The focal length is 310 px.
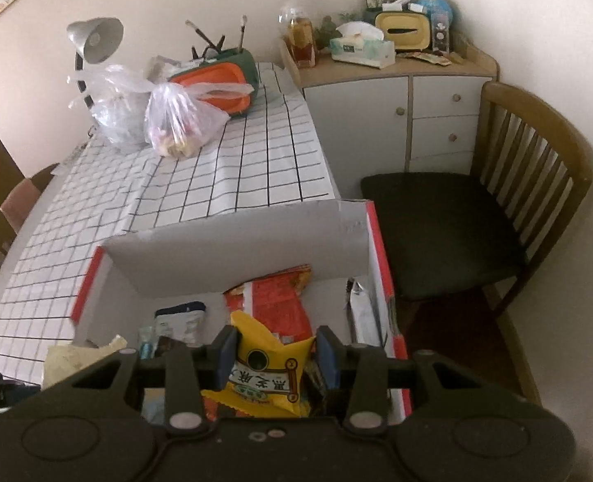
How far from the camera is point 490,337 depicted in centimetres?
86.9

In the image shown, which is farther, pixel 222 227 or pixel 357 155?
pixel 357 155

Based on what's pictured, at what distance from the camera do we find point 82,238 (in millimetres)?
463

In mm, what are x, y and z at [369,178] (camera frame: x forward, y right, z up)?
(906, 223, 190)

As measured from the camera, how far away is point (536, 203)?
1.963ft

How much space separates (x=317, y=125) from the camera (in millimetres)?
759

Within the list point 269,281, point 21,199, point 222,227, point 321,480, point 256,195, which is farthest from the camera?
point 21,199

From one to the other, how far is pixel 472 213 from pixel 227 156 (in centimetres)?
66.6

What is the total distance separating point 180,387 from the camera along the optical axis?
6.5 centimetres

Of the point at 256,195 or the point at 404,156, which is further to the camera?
the point at 404,156

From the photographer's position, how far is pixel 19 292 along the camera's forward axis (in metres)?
0.405

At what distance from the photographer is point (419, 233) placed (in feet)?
2.421

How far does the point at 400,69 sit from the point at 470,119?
0.881ft

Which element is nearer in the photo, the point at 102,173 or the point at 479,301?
the point at 102,173

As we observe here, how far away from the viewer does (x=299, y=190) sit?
1.426ft

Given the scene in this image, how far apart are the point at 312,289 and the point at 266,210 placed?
0.108 m

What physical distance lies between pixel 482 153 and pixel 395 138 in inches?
11.64

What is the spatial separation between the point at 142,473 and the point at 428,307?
42.86 inches

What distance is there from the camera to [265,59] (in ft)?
2.901

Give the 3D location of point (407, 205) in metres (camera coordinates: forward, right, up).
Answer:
(0.810, 0.308, 0.100)

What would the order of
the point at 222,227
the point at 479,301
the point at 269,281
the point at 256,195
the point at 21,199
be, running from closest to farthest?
the point at 222,227
the point at 269,281
the point at 256,195
the point at 21,199
the point at 479,301

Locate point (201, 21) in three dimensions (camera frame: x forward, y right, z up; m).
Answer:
(0.754, -0.285, 0.701)

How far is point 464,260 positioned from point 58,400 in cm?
76.5
